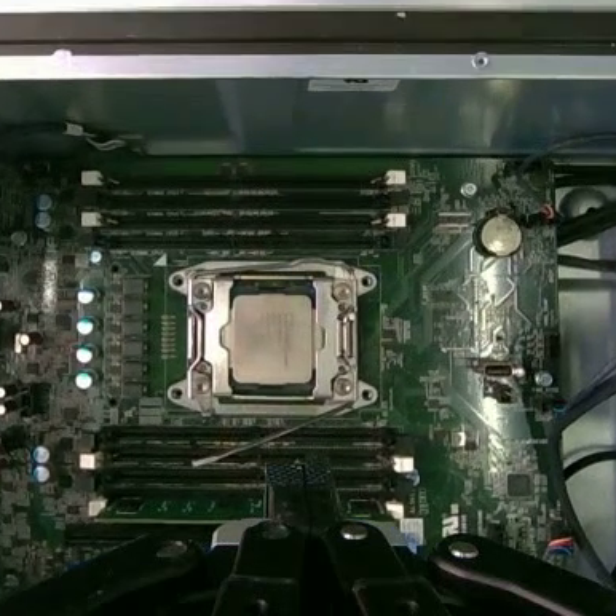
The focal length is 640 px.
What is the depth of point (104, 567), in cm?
9.9
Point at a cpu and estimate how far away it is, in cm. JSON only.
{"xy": [272, 339], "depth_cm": 30.7}
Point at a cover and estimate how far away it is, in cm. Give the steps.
Location: (350, 339)
Endpoints: (187, 338), (356, 338)
Apparent size = 356 - 187 = 169 px
Actual size: about 8.3 cm
Distance = focal length * actual size / apparent size = 640 * 8.3 / 169 = 31.4 cm
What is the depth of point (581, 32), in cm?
17.1
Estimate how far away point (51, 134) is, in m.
0.279
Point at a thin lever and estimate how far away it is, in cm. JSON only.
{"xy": [275, 438], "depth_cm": 30.9}
